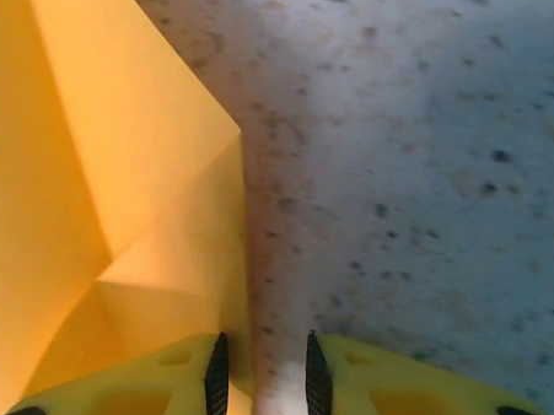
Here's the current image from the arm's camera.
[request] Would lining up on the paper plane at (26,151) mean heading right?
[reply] No.
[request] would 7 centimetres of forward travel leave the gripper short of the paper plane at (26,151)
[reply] No.
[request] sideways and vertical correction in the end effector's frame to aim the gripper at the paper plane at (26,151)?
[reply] Left: 5.4 centimetres; up: 3.0 centimetres.
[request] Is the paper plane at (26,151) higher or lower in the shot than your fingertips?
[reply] Higher.
